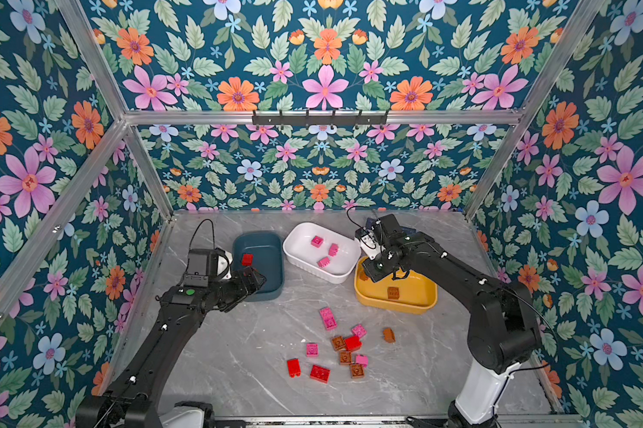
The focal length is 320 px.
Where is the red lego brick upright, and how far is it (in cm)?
(293, 365), 85.4 cm
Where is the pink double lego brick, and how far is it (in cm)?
(329, 320), 92.5 cm
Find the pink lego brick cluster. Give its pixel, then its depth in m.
(312, 349), 0.867 m
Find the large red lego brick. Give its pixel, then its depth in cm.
(318, 373), 83.9 cm
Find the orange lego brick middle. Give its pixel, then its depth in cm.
(344, 358), 85.7 cm
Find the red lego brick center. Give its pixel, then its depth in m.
(353, 344), 0.879 m
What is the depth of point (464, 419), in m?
0.647
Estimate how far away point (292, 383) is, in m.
0.836
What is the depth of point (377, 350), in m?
0.889
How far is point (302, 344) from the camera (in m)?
0.893
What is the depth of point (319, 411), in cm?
79.4
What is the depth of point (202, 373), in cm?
85.2
